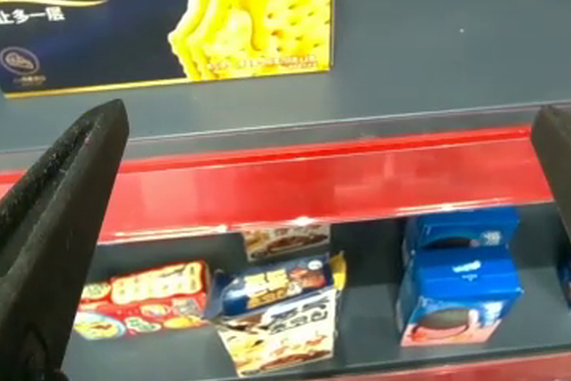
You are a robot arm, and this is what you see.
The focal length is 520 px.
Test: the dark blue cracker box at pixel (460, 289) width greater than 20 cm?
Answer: No
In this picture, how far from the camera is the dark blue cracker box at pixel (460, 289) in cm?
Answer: 47.4 cm
